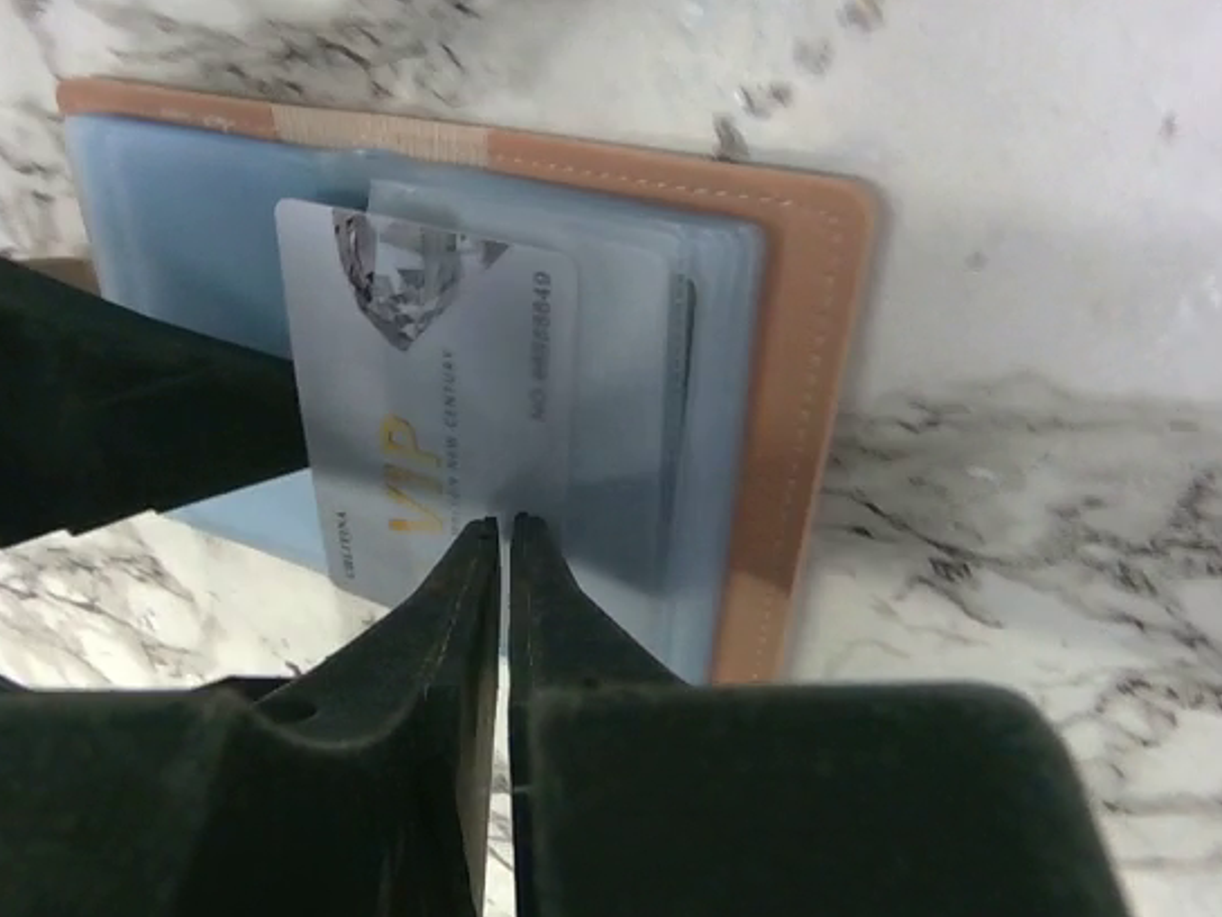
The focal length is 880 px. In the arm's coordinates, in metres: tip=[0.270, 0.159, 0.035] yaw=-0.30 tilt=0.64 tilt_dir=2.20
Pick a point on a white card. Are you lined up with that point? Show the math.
White card: at (430, 333)
Spot straight below the gripper: (566, 476)
Error right in the picture ≈ -0.014 m
Error up in the picture ≈ 0.034 m
Picture right, in the arm's axes = (cos(yaw), sin(yaw)) = (cos(-0.30), sin(-0.30)) = (0.955, -0.296)
Picture up, in the arm's axes = (-sin(yaw), cos(yaw)) = (0.296, 0.955)
Move = error right × picture right + error up × picture up = -0.014 × (0.955, -0.296) + 0.034 × (0.296, 0.955) = (-0.003, 0.037) m
New position = tip + move = (0.270, 0.159) + (-0.003, 0.037) = (0.267, 0.196) m
Distance to move = √((-0.003)² + 0.037²) = 0.037 m
Lined up (within 0.02 m)? 0.037 ≥ 0.02, so no
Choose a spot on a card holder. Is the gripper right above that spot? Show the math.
Card holder: at (814, 216)
Spot straight below the gripper: (566, 476)
Error right in the picture ≈ 0.040 m
Error up in the picture ≈ 0.055 m
Picture right, in the arm's axes = (cos(yaw), sin(yaw)) = (cos(-0.30), sin(-0.30)) = (0.955, -0.296)
Picture up, in the arm's axes = (-sin(yaw), cos(yaw)) = (0.296, 0.955)
Move = error right × picture right + error up × picture up = 0.040 × (0.955, -0.296) + 0.055 × (0.296, 0.955) = (0.054, 0.041) m
New position = tip + move = (0.270, 0.159) + (0.054, 0.041) = (0.324, 0.200) m
Distance to move = √(0.054² + 0.041²) = 0.068 m
Lined up (within 0.02 m)? 0.068 ≥ 0.02, so no
